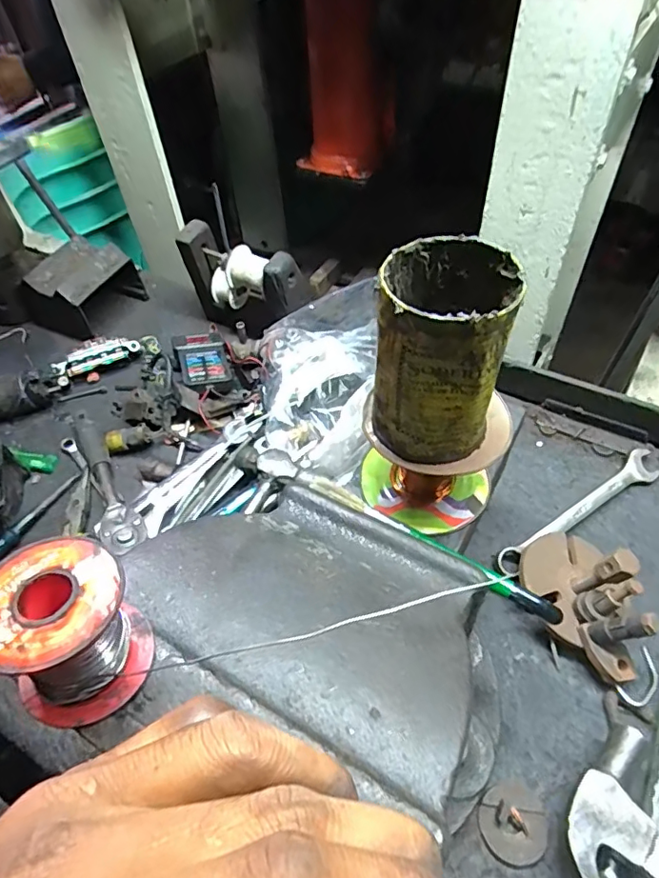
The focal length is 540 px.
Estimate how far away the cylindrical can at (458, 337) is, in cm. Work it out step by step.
Edge pixels: (454, 236), (442, 465)
True size ≈ 13.5 cm
Size in the image = √((454 - 442)² + (465 - 236)²) = 229 px
Distance from the camera = focal length · true size / size in the image = 540 · 13.5 / 229 = 31.8 cm
